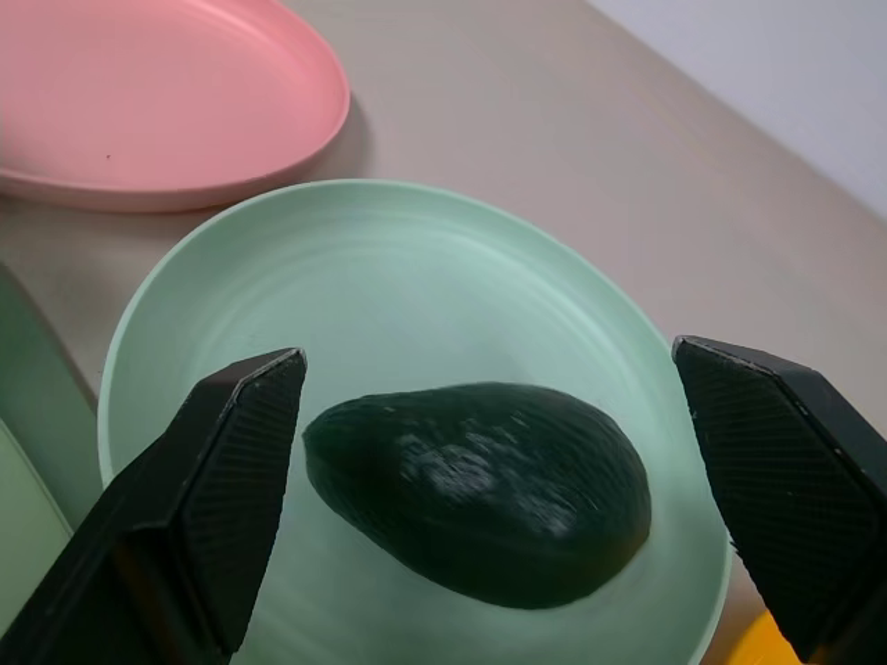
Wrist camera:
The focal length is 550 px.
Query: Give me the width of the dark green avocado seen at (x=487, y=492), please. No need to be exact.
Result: 50 mm
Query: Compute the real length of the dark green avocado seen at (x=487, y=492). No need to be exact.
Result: 82 mm
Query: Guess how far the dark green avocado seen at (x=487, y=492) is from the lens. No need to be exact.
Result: 116 mm
